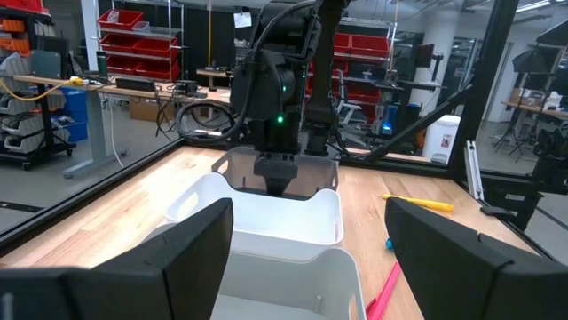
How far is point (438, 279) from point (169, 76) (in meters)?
5.126

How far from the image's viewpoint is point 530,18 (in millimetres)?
4315

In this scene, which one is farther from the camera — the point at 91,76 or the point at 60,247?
the point at 91,76

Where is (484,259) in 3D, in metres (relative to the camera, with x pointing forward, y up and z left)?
(0.061, -0.021, -0.043)

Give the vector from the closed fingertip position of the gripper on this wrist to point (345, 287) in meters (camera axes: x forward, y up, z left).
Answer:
(0.153, -0.095, -0.044)

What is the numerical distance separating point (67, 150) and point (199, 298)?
3.486 meters

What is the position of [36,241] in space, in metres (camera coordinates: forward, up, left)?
(0.362, -0.100, 0.318)

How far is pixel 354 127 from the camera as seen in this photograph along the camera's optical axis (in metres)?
4.051

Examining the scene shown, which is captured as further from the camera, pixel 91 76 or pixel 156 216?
pixel 91 76

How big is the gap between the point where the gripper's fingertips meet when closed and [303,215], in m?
0.271

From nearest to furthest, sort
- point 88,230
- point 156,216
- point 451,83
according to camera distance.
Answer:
point 88,230, point 156,216, point 451,83

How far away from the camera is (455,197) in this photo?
63.5 cm

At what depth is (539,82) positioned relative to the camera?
4129 mm

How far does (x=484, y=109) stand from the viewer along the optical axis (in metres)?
0.683

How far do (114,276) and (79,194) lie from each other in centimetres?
52.2

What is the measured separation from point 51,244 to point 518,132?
5.866 metres

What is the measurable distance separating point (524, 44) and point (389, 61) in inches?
87.68

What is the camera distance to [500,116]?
4.718 meters

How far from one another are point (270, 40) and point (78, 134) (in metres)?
3.417

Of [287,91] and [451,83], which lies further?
[451,83]

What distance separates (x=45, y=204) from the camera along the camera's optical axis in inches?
77.61

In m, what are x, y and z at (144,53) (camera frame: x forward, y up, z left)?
(4.491, 1.713, 2.240)

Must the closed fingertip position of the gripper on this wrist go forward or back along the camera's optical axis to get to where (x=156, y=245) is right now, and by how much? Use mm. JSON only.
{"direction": "back", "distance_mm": 42}

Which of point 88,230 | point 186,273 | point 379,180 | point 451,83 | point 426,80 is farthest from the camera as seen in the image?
point 451,83

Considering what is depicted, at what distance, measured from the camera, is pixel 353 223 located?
488 millimetres

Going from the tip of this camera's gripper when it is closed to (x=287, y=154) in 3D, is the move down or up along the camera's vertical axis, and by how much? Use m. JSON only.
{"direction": "up", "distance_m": 0.030}

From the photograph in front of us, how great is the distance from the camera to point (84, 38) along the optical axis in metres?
4.495
